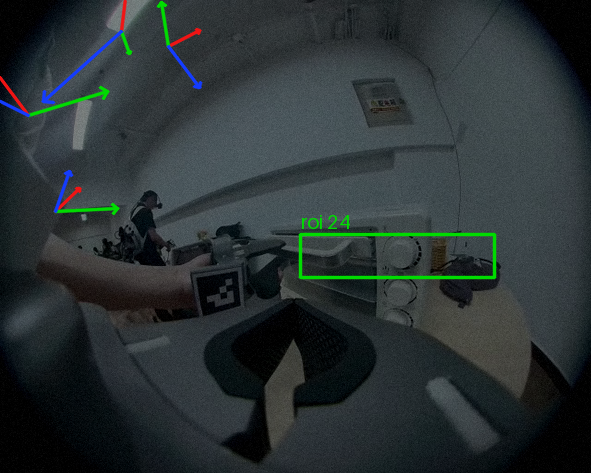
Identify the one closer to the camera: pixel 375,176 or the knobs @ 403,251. The knobs @ 403,251.
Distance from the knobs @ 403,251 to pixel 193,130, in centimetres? 234.2 cm.
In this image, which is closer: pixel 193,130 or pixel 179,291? Pixel 179,291.
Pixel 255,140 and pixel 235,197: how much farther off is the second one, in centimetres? 27.9 cm.
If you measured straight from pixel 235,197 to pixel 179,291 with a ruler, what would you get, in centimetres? 149.4 cm.
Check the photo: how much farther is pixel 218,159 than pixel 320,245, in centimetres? 104.5 cm.
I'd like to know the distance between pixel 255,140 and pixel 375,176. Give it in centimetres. 114.7 cm.
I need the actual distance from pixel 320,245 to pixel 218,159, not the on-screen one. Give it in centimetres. 159.4 cm.
